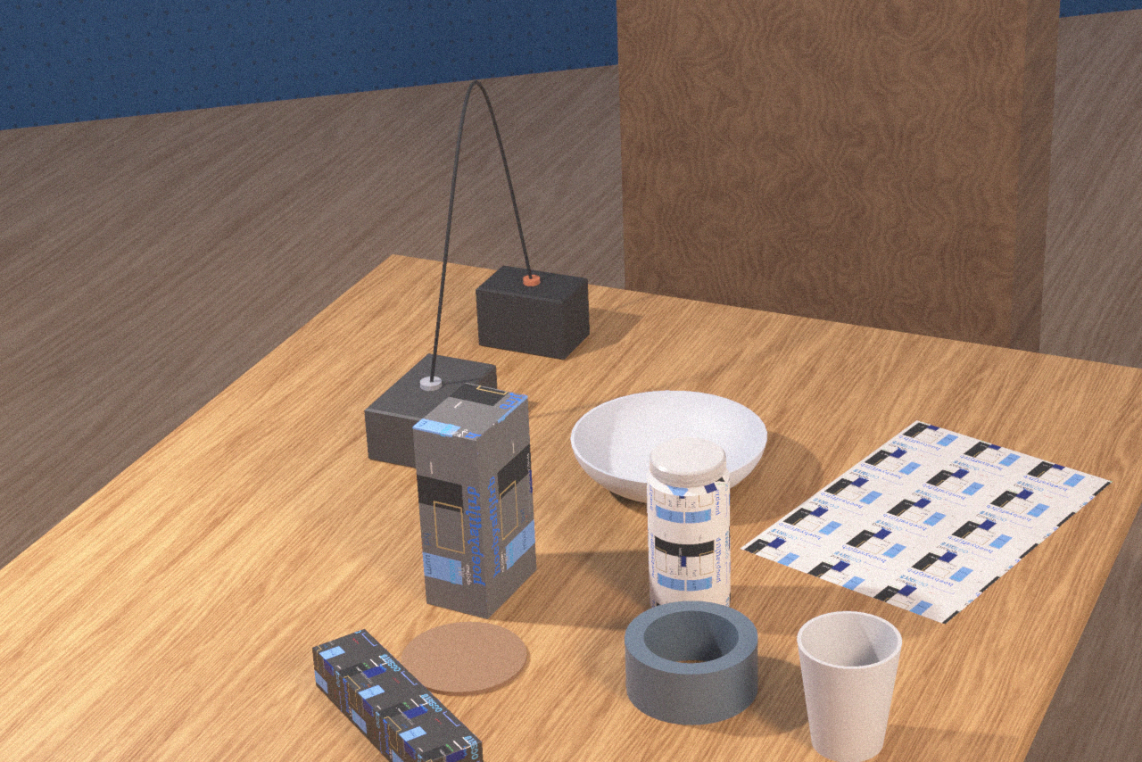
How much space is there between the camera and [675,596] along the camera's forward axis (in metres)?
1.935

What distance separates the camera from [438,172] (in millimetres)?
4578

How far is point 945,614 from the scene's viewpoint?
1950mm

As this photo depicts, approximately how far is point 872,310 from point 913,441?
1040 mm

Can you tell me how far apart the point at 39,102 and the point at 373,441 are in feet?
9.489

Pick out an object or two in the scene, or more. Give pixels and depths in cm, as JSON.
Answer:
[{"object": "coaster", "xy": [465, 658], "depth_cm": 191.2}, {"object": "cup", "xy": [848, 682], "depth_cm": 172.6}]

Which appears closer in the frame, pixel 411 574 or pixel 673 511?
pixel 673 511

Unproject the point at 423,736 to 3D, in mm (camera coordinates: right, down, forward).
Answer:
(-112, 270, 1757)

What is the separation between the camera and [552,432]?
2.267 meters

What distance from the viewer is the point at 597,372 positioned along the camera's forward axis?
7.807 ft

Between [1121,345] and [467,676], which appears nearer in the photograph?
[467,676]

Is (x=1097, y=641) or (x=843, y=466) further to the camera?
(x=1097, y=641)

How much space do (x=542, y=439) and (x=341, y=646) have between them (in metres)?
0.443

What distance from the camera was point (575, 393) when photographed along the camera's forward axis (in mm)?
2339

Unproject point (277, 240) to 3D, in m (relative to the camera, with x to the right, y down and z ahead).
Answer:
(-0.545, -0.261, 4.305)

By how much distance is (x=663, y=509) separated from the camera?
1.903 metres

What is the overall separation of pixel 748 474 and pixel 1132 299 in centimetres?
199.9

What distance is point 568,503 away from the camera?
7.025ft
